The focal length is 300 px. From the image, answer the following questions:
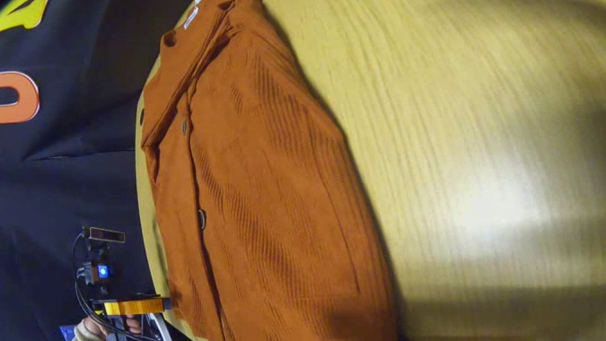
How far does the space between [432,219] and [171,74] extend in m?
0.441

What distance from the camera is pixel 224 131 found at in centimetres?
25.9

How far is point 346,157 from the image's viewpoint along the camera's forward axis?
0.155 m

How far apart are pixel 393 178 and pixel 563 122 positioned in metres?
0.085

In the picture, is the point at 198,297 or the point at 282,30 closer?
the point at 282,30

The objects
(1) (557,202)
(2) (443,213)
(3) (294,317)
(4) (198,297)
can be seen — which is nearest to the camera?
(1) (557,202)

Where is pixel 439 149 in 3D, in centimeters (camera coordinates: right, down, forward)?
(6.0, -1.3, 11.8)

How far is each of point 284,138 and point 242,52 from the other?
14.1 cm

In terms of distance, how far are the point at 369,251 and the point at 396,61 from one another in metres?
0.114

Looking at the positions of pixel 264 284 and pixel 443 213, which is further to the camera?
pixel 264 284

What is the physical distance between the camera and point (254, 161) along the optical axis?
0.721 feet

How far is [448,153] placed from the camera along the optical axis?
115 mm

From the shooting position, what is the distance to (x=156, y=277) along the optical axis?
0.663m

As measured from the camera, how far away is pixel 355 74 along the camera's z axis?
0.158 m

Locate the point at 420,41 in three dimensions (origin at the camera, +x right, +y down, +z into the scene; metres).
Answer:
(0.056, -0.079, 0.127)

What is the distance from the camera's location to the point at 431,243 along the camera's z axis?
116 millimetres

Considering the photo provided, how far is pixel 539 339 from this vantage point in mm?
67

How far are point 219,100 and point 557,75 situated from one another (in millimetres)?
273

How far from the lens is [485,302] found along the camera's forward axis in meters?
0.091

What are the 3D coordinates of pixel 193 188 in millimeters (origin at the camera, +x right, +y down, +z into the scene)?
(-126, 19, 315)

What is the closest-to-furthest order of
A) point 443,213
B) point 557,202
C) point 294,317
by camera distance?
point 557,202 → point 443,213 → point 294,317

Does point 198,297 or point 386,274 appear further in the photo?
point 198,297

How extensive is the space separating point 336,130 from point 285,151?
38 mm
